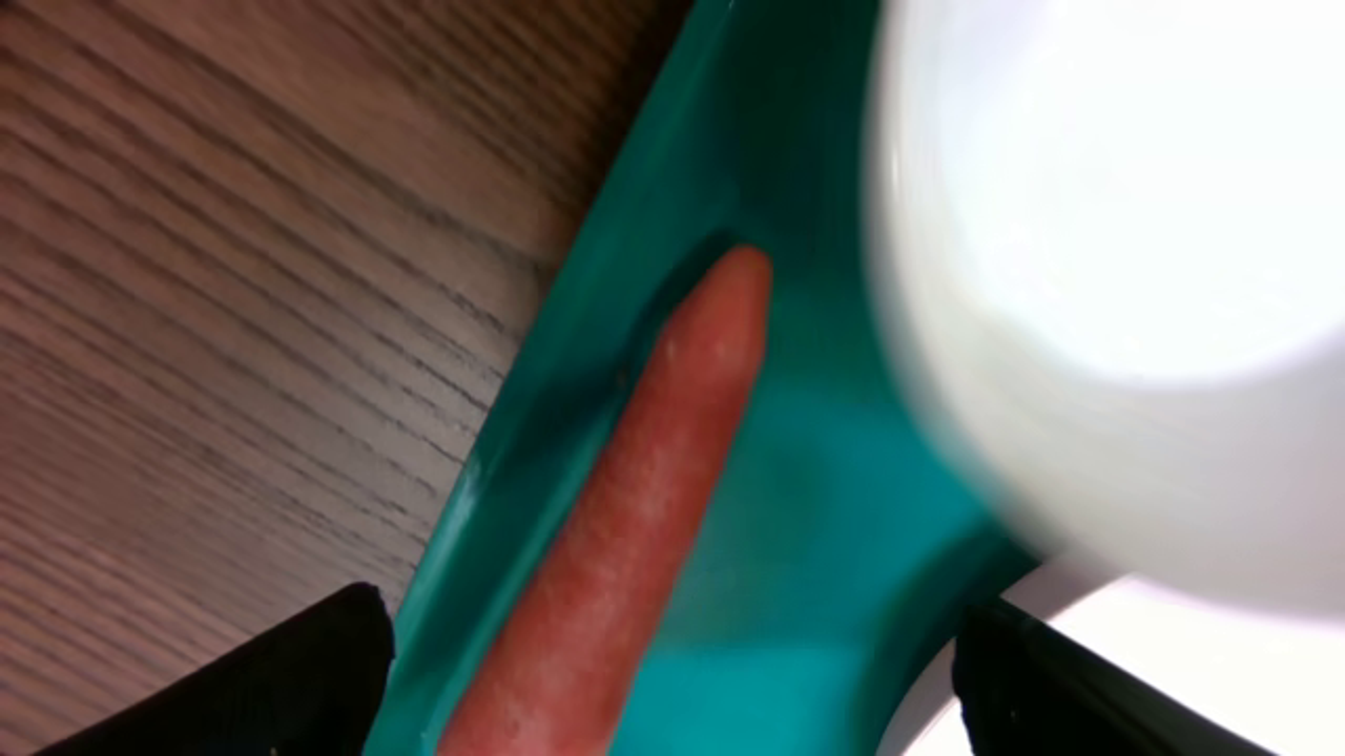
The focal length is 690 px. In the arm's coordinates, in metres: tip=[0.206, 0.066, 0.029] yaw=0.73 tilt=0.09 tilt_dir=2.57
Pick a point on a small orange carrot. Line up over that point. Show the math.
Small orange carrot: at (629, 523)
Going straight down, the gripper lands at: (671, 542)
Gap right in the image ≈ -0.007 m
Gap up in the image ≈ 0.004 m
Image right, in the arm's axes = (cos(yaw), sin(yaw)) = (cos(0.73), sin(0.73)) = (0.745, 0.667)
Image up, in the arm's axes = (-sin(yaw), cos(yaw)) = (-0.667, 0.745)
Move = gap right * image right + gap up * image up = -0.007 * (0.745, 0.667) + 0.004 * (-0.667, 0.745) = (-0.008, -0.002) m
Goal = tip + move = (0.206, 0.066) + (-0.008, -0.002) = (0.198, 0.064) m
Distance to move = sqrt((-0.008)^2 + (-0.002)^2) = 0.008 m
Already lined up (within 0.02 m)? 0.008 < 0.02, so yes
